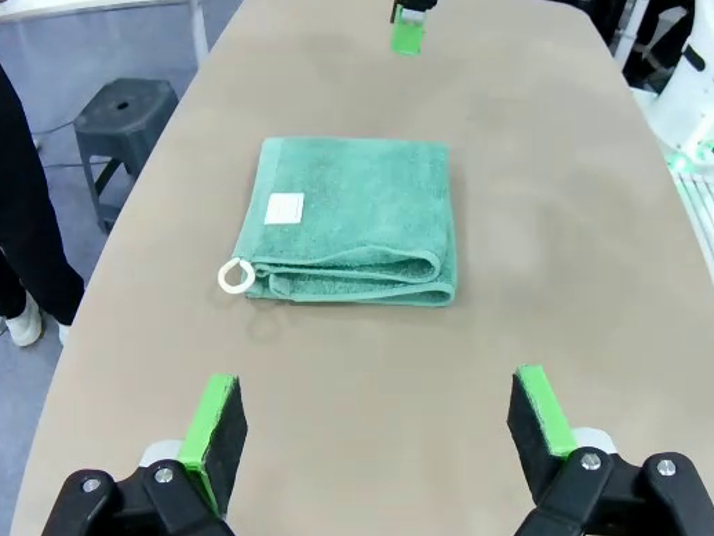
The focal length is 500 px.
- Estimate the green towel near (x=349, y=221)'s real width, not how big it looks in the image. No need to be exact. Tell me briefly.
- Around 182 mm across.
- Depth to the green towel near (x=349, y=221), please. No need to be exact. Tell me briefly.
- 434 mm from the camera.
